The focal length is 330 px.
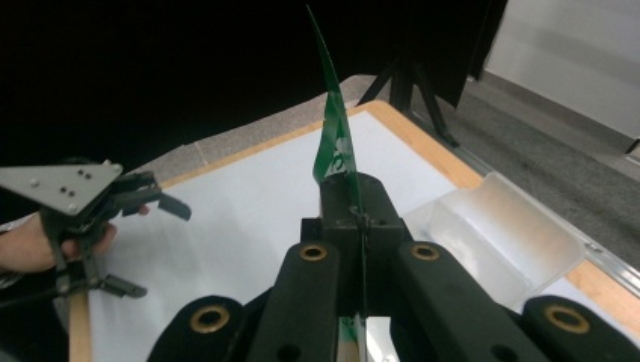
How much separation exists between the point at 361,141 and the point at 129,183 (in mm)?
354

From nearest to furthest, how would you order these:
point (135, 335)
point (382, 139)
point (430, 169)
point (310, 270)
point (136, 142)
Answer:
point (310, 270) → point (135, 335) → point (430, 169) → point (382, 139) → point (136, 142)

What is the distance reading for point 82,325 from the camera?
1.250 ft

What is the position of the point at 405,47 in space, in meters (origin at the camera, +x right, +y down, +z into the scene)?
(0.386, -0.598, 1.469)

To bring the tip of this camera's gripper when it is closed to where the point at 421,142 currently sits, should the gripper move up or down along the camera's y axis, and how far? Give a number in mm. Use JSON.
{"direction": "up", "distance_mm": 74}

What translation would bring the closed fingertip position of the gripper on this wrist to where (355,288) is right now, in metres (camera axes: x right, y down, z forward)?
(0.000, 0.020, -0.031)

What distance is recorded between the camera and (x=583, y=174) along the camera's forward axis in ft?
4.432

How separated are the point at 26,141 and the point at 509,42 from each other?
206.4 centimetres

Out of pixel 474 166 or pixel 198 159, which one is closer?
pixel 474 166

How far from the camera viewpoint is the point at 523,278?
36.9cm

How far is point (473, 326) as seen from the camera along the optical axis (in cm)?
5.0

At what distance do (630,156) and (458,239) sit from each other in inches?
61.22

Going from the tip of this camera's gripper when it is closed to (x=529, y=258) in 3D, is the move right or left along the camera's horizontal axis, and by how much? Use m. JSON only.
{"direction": "right", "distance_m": 0.227}

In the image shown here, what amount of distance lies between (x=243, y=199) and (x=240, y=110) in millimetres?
1022

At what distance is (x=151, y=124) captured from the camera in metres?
1.250

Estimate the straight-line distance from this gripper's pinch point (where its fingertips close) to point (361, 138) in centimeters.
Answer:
46.8

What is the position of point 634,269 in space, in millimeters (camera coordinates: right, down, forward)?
(1022, 288, 1059)

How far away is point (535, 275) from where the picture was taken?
361 millimetres

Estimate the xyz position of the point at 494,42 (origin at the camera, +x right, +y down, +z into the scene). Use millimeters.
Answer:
(917, -722, 1708)

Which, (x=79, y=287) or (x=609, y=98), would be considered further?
(x=609, y=98)

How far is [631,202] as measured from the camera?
48.85 inches

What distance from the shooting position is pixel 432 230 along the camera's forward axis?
412 millimetres

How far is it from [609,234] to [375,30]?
1237 millimetres

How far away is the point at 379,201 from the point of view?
3.60 inches

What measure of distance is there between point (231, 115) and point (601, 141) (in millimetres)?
1645

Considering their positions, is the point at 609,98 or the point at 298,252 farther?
the point at 609,98

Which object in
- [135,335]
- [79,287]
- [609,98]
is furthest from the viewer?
[609,98]
